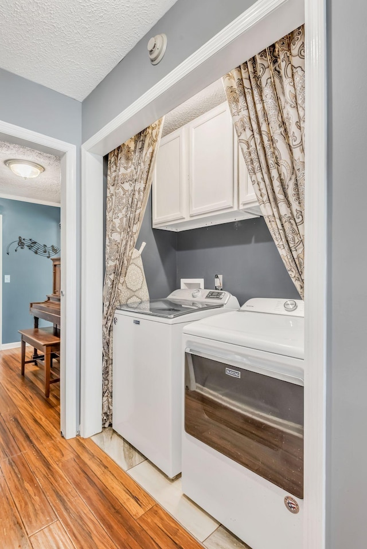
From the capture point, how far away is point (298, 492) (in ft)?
3.23

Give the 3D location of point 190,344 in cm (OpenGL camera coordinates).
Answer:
(4, -37, -141)

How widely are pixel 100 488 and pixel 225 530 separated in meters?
0.71

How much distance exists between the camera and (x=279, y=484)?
3.43 feet

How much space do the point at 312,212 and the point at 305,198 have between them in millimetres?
52

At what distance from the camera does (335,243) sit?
0.78m

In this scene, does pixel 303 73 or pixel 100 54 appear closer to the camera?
pixel 303 73

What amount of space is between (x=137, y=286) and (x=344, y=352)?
1808mm

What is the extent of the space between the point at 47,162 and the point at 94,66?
1.76 metres

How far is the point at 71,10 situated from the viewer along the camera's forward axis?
1310 mm

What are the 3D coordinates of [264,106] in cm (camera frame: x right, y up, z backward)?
(35, 72, -116)

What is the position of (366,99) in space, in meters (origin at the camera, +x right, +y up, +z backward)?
(0.48, 0.46, -0.71)

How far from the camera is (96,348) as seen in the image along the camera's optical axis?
2059mm

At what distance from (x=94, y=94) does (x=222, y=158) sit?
992mm

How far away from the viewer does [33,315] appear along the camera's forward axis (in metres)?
3.61

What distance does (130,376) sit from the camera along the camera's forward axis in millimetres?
1875

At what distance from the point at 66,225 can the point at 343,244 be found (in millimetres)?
1831

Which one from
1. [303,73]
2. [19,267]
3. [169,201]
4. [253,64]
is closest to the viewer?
[303,73]

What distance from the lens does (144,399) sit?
174 centimetres

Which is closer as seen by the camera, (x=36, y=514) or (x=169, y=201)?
(x=36, y=514)

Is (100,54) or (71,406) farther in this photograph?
(71,406)

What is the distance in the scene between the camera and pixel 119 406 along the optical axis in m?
1.99

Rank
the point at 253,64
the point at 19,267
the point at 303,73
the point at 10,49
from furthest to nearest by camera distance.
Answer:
the point at 19,267
the point at 10,49
the point at 253,64
the point at 303,73
